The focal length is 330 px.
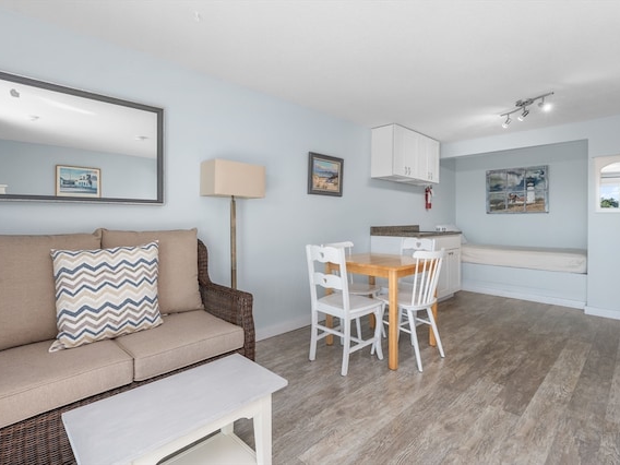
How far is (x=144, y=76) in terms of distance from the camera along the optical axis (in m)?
2.33

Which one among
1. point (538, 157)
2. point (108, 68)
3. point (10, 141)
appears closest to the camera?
point (10, 141)

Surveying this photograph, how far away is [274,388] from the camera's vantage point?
127 cm

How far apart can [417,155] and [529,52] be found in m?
2.15

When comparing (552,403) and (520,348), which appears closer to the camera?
(552,403)

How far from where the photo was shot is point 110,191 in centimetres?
215

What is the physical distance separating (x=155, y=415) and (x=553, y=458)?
1795 mm

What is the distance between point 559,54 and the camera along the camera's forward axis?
2.37 metres

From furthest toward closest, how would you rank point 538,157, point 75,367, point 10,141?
point 538,157 → point 10,141 → point 75,367

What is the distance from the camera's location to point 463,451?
1615 mm

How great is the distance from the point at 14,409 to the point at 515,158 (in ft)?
21.6

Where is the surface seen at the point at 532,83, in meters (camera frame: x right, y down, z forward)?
(1.90, -1.28, 2.86)

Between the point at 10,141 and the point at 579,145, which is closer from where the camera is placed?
the point at 10,141

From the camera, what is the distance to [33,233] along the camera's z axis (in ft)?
6.22

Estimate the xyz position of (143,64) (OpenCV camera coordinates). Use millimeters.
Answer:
(-1198, -1203, 2323)

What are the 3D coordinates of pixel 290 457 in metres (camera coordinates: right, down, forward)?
(-0.09, 1.06, 1.55)

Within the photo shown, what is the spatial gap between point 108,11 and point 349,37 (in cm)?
144

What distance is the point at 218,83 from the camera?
108 inches

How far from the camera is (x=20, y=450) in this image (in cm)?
121

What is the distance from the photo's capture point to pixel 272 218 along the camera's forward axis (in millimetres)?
3138

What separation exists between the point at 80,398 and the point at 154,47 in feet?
7.15

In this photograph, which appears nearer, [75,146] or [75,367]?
[75,367]

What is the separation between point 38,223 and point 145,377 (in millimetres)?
1180
